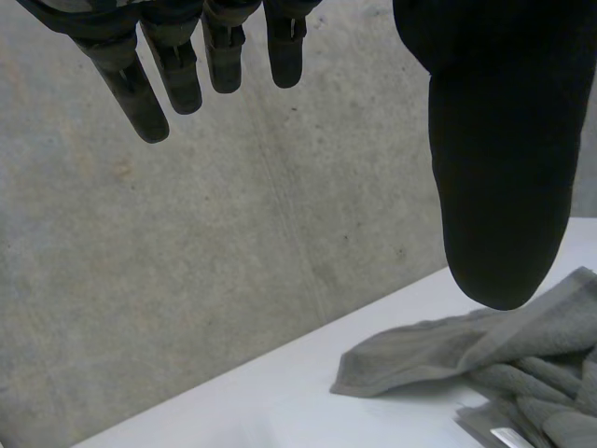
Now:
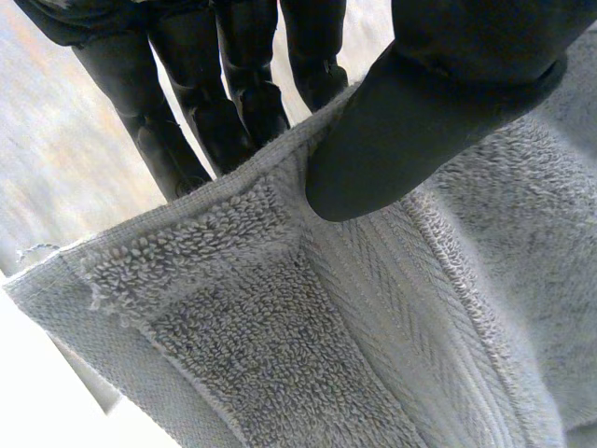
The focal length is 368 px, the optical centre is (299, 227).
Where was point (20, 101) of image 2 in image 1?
out of view
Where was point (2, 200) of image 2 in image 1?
out of view
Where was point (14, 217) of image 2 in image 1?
out of view
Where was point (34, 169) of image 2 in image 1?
out of view
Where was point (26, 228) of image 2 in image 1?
out of view
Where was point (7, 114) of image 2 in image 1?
out of view
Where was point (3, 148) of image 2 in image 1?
out of view
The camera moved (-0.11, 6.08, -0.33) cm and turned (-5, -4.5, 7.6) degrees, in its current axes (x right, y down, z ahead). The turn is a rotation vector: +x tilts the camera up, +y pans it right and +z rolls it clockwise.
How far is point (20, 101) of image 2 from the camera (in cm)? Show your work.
Same point in image 1: out of view, so can't triangulate
Depth by eye ≈ 57.6 cm
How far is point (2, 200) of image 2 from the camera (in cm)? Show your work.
Same point in image 1: out of view, so can't triangulate
Depth by eye ≈ 58.5 cm
